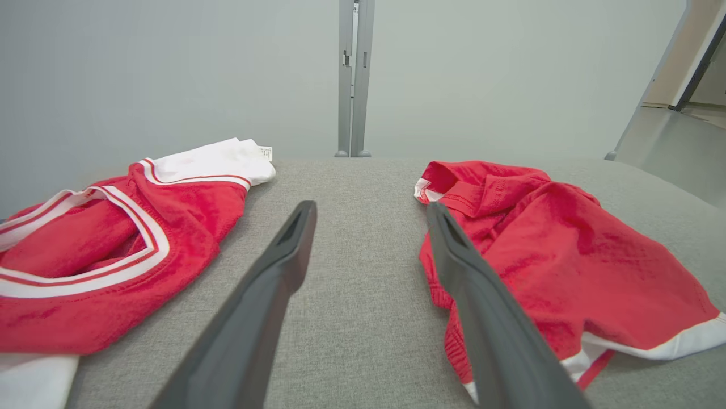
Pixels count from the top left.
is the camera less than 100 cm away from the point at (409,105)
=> Yes.
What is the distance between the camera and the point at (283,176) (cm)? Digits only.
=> 39.4
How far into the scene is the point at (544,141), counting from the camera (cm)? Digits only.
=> 92.1
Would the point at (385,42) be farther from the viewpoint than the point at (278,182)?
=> Yes.
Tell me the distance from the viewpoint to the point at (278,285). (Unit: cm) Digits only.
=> 7.3
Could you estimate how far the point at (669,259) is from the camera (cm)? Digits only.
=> 23.9
